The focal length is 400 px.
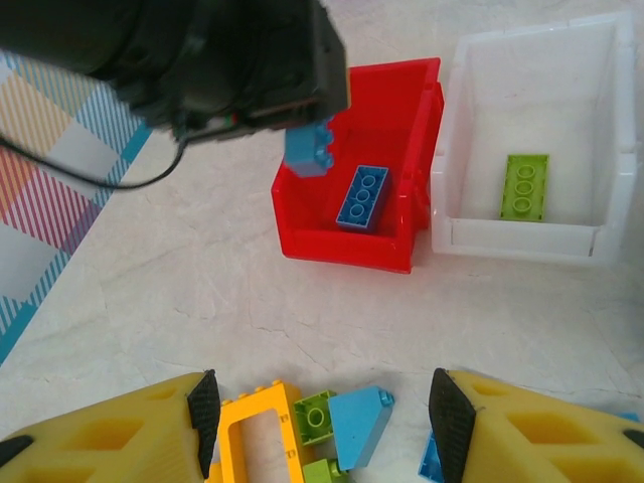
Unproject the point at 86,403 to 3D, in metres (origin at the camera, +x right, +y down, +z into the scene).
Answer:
(-0.246, 0.171, 0.417)

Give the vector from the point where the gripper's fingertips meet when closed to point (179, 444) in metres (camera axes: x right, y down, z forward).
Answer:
(-0.026, 0.001, -0.023)

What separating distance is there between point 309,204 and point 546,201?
0.665 ft

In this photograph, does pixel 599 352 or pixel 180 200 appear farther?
pixel 180 200

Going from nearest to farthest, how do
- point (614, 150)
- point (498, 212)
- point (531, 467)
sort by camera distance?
1. point (531, 467)
2. point (614, 150)
3. point (498, 212)

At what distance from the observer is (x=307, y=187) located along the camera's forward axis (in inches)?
14.65

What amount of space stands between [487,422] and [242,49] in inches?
5.77

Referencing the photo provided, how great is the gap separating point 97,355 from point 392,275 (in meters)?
0.343

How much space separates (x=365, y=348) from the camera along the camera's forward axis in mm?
326

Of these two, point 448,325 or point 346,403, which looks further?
point 448,325

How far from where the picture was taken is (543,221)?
313 millimetres

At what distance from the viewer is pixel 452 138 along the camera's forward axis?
0.301 metres

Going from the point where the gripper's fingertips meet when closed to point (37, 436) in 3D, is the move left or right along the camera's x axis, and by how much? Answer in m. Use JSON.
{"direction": "left", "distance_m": 0.046}

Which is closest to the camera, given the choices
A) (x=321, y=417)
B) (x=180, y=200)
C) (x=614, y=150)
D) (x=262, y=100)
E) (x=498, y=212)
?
(x=262, y=100)

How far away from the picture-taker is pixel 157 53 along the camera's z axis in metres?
0.126

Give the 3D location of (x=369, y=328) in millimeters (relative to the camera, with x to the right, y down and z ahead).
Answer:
(44, 72, 333)

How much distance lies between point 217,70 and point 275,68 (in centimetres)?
2.4

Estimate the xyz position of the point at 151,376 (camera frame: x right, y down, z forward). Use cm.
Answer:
(-16.8, 13.6, 39.9)

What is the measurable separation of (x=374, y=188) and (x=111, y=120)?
477 mm

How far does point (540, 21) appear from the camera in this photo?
40.8 centimetres

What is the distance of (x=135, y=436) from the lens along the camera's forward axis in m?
0.065

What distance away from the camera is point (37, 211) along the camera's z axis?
0.555 metres

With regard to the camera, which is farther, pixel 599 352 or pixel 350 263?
pixel 350 263

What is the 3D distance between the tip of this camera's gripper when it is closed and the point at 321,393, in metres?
0.223

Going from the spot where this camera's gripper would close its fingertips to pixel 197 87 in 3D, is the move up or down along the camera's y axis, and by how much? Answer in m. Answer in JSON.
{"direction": "up", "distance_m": 0.093}

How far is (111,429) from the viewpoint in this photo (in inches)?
2.75

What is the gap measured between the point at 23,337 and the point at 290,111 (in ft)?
1.727
